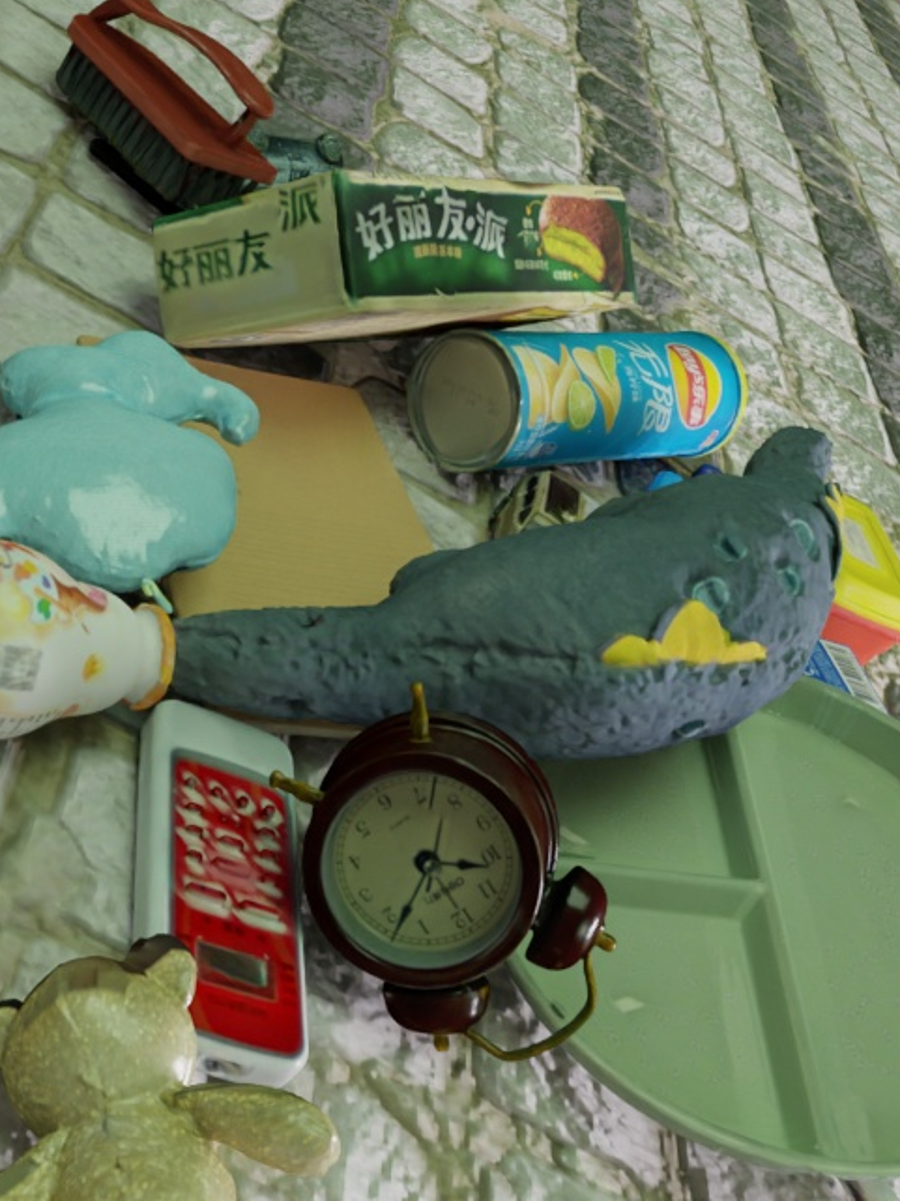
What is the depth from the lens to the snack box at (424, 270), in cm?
82.0
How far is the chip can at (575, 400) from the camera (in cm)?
88.7
